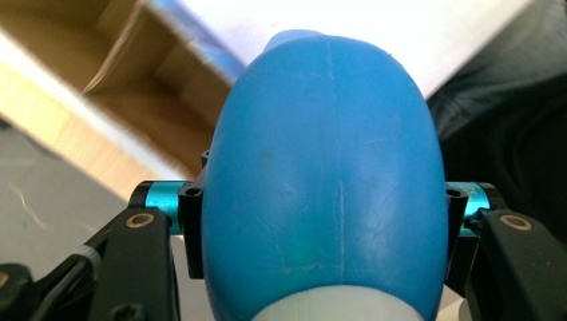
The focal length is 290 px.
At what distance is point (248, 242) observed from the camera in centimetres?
6.5

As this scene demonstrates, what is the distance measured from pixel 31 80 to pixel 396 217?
52.8 centimetres

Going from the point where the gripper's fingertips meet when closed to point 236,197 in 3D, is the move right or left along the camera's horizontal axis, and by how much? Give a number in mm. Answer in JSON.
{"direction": "left", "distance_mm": 21}

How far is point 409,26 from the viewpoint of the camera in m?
0.377

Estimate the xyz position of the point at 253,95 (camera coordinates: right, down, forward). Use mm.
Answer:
(-8, -17, 75)

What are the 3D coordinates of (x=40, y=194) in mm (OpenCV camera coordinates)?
(-951, 133, 1127)

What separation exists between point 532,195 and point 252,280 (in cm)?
54.1

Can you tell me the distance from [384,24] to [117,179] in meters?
0.454

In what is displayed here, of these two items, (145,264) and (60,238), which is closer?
(145,264)

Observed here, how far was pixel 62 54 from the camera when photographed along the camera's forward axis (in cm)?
26.4

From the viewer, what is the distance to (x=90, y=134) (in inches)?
17.04

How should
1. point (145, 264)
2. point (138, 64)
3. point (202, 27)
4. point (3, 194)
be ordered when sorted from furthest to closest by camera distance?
point (3, 194), point (202, 27), point (138, 64), point (145, 264)

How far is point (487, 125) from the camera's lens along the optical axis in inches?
18.34

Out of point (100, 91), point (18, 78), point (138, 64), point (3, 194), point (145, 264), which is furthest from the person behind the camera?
point (3, 194)

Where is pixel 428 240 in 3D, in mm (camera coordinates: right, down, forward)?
(33, 18, 66)

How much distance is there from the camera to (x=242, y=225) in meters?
0.066

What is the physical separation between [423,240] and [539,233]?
0.029m

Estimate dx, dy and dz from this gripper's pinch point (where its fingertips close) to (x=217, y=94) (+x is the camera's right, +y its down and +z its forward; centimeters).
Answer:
(-10.2, -10.0, 29.0)

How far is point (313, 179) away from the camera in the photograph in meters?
0.065

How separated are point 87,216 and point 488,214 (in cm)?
139.0

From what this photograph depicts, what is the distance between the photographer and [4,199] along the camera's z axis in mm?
1129

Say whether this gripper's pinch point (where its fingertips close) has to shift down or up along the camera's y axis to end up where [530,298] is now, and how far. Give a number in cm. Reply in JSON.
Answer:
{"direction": "down", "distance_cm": 1.7}

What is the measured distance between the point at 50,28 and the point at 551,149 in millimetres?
652

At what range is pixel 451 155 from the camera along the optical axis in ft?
1.619

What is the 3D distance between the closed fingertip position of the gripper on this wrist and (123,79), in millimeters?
263
